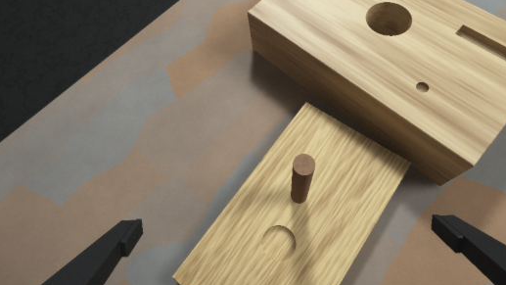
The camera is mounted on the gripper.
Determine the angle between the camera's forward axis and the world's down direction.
around 23°
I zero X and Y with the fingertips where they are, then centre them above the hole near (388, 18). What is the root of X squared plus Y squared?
around 7.2 in
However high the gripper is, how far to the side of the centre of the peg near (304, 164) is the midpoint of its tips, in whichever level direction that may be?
around 1.4 in
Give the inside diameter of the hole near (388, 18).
around 1.3 in
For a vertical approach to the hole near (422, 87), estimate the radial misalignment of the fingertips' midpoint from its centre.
around 5.4 in
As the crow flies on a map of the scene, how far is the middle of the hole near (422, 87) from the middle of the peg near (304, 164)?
around 4.2 in
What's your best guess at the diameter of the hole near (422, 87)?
around 0.3 in
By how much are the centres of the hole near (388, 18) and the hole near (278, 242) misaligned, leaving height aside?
around 7.2 in
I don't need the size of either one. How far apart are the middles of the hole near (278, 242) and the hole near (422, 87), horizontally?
around 5.5 in
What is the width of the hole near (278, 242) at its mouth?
around 0.9 in
